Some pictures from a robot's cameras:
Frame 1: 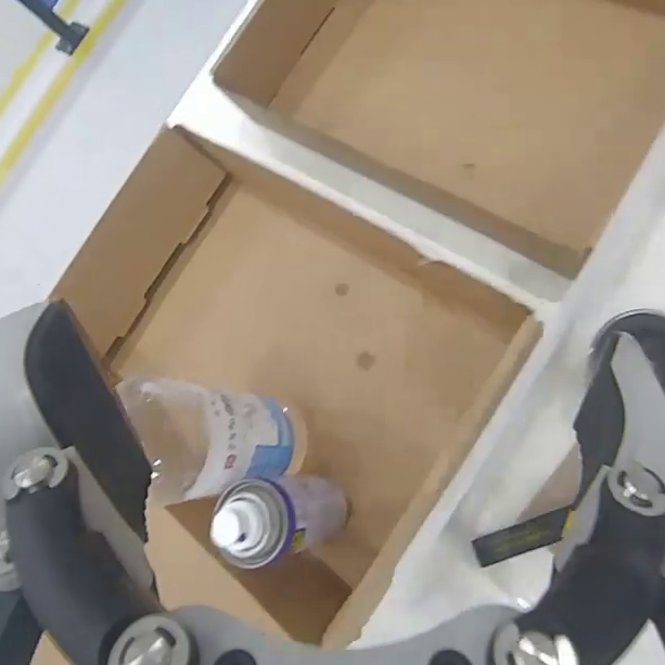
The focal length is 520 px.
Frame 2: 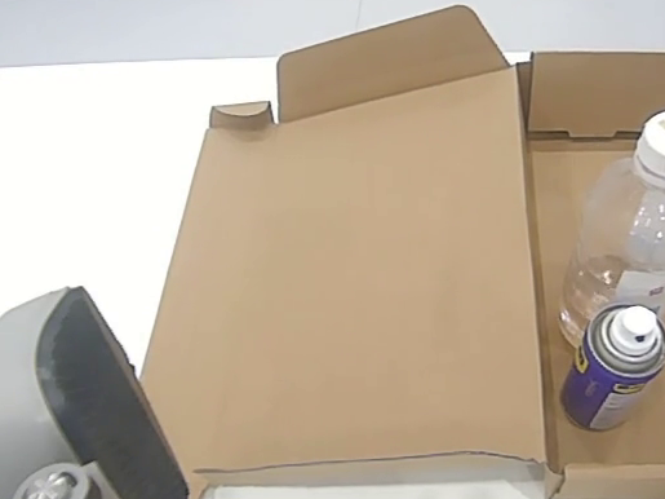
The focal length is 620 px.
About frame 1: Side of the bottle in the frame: left.
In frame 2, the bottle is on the right.
